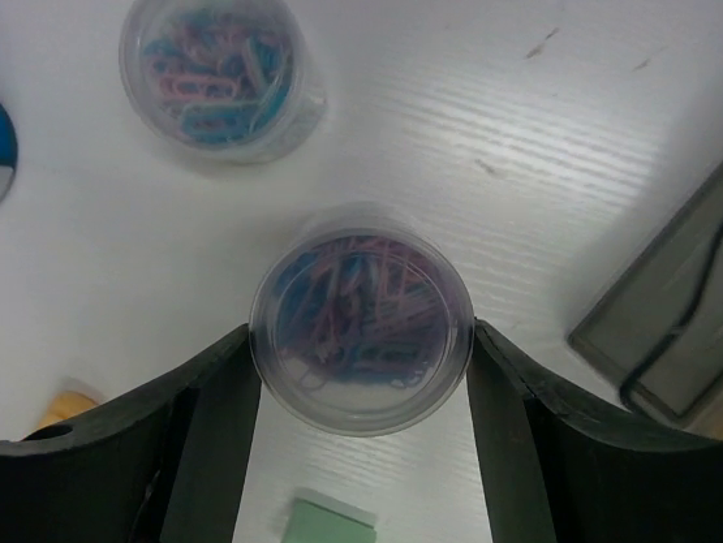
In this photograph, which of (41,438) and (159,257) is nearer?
(41,438)

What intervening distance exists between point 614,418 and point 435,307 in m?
0.070

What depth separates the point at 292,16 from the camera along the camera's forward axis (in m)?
0.203

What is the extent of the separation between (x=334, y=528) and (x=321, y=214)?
0.458 ft

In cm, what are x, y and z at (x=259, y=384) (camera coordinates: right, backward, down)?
(-2.8, -14.3, 3.1)

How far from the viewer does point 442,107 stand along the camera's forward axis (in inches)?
8.32

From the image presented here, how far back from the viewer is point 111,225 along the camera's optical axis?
22.3 centimetres

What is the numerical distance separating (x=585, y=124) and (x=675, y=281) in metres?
0.079

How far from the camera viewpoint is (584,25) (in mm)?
205

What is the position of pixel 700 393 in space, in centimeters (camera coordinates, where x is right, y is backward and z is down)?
(15.1, -22.2, 5.5)

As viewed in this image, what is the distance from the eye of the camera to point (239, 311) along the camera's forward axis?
8.90 inches

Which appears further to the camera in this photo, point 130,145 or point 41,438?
point 130,145

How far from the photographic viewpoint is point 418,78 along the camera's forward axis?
0.690 ft

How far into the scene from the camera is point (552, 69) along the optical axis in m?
0.208

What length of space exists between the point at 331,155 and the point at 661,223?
14.4cm

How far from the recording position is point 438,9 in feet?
0.677

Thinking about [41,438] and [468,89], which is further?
[468,89]

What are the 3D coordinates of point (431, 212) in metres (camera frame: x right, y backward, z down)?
(0.030, -0.217, -0.025)

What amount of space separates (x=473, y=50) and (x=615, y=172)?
0.259 ft

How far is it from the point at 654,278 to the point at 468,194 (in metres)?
0.088

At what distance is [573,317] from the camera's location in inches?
8.71
